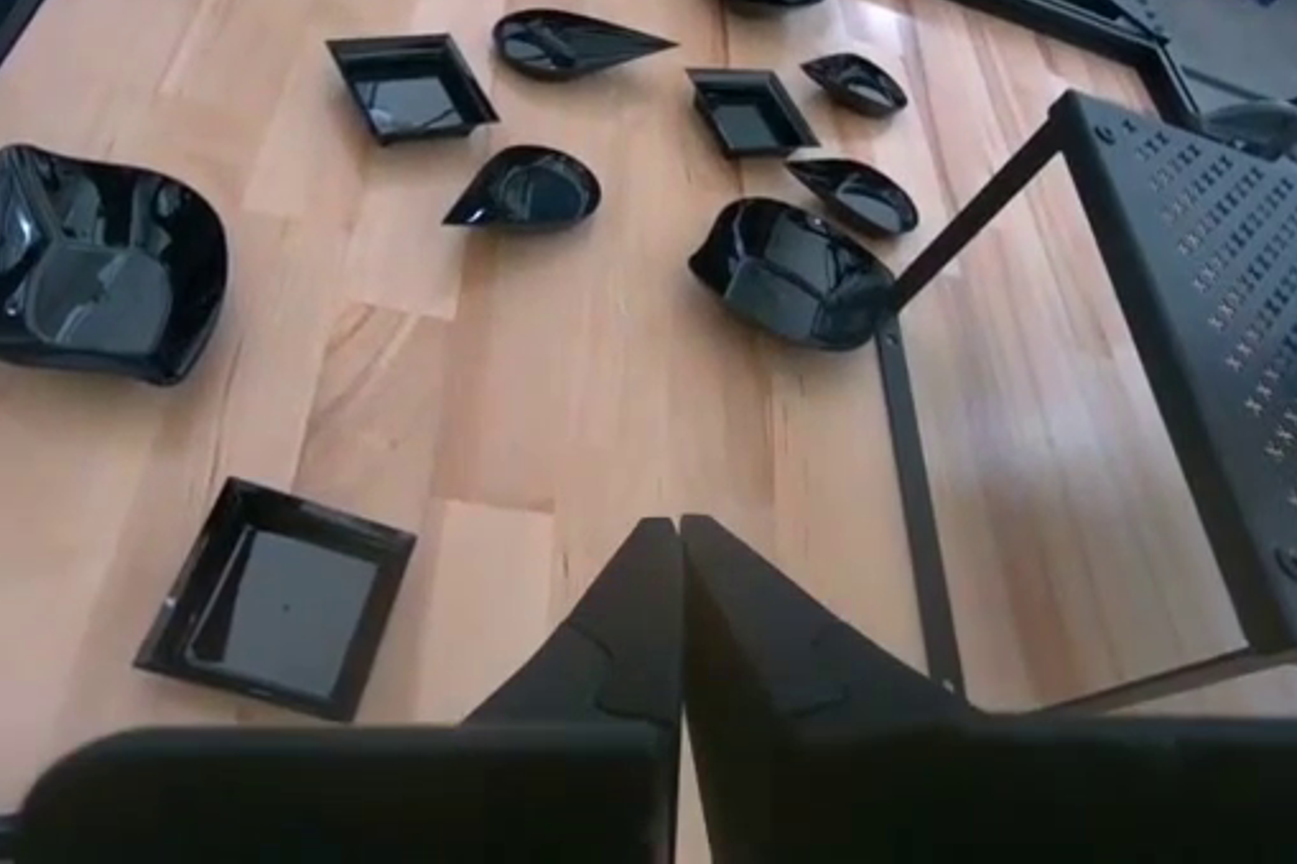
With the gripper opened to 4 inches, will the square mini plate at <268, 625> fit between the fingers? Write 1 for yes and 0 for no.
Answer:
1
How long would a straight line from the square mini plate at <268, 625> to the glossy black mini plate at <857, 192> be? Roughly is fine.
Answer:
roughly 14 inches
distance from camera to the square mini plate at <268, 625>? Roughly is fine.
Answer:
roughly 10 inches
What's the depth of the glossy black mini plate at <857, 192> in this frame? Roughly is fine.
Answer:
roughly 18 inches
